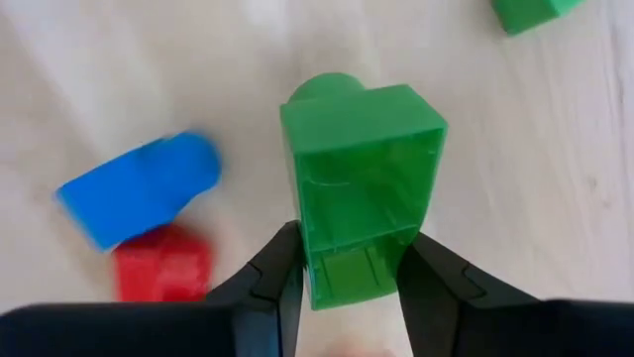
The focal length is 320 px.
Edge to edge, how wide is the blue block located at (124, 198), in centimeters? Leave out the unit.
Answer:
3.2
Please compute the straight-line distance between the blue block located at (124, 198) and the red block located at (161, 259). Answer in centimeters. Leave out the unit.
Answer:
3.2
how long the blue block located at (124, 198) is, in centimeters? Leave out the unit.
Answer:
6.4
